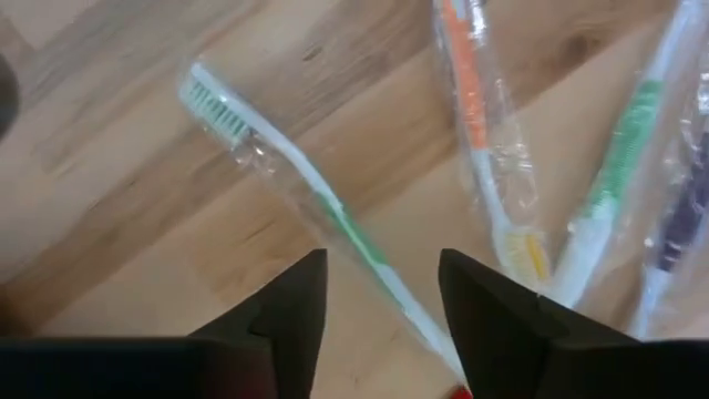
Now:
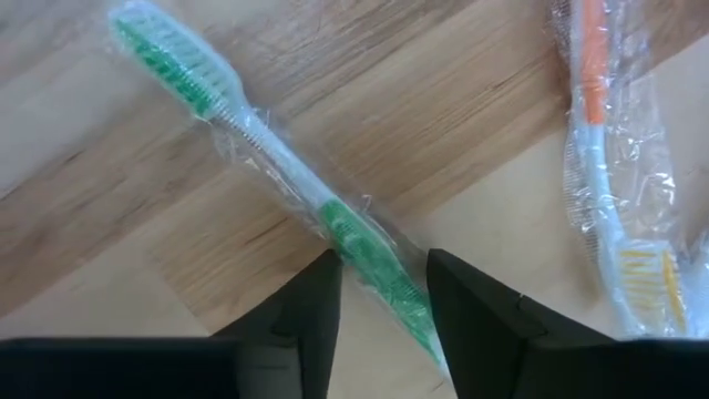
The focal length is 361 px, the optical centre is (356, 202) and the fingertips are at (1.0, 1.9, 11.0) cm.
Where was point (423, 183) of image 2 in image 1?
[368, 192]
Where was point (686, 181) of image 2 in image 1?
[547, 185]
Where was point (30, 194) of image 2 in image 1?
[107, 207]
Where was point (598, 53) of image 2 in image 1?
[476, 102]
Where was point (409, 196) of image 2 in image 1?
[359, 202]
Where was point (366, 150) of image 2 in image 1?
[329, 169]
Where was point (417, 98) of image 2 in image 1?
[359, 134]
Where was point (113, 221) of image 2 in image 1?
[159, 223]
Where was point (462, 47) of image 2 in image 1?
[387, 101]
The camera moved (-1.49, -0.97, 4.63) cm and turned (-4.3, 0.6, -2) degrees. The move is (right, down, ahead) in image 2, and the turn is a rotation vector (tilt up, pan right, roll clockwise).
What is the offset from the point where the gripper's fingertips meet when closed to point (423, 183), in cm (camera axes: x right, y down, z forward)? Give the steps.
Same point in image 1: (368, 192)
Lens distortion: small
Without the rotation = (368, 192) rotated by (4.3, -0.6, 2) degrees = (365, 165)
Parallax in x = 365 - 423 = -58 px
Pixels from centre = 365 - 356 = 9 px
Depth = (focal length * move right - pixels from centre * move ahead) / parallax = (361 * (-1.49) - 9 * 4.63) / (-58) = (-537.89 - 41.67) / (-58) = -579.56 / (-58) = 10.0 cm
Right of the camera = (x - centre x) * depth / focal length = (423 - 356) * 10.0 / 361 = 1.9 cm
Down from the camera = (y - centre y) * depth / focal length = (183 - 202) * 10.0 / 361 = -0.5 cm
Offset = (right, down, depth) - fingertips = (1.9, -0.5, 10.0) - (1.0, 1.9, 11.0) = (0.9, -2.4, -1.0) cm
Would the fingertips close on that exact spot? no
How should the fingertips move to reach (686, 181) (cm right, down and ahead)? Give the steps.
Same point in image 1: (547, 185)
Lens distortion: small
Without the rotation = (547, 185) rotated by (4.3, -0.6, 2) degrees = (544, 165)
Parallax in x = 544 - 686 = -142 px
Pixels from centre = 544 - 356 = 188 px
Depth = (focal length * move right - pixels from centre * move ahead) / parallax = (361 * (-1.49) - 188 * 4.63) / (-142) = (-537.89 - 870.44) / (-142) = -1408.33 / (-142) = 9.9 cm
Right of the camera = (x - centre x) * depth / focal length = (686 - 356) * 9.9 / 361 = 9.0 cm
Down from the camera = (y - centre y) * depth / focal length = (181 - 202) * 9.9 / 361 = -0.6 cm
Offset = (right, down, depth) - fingertips = (9.0, -0.6, 9.9) - (1.0, 1.9, 11.0) = (8.0, -2.5, -1.1) cm
Would the fingertips close on that exact spot? no
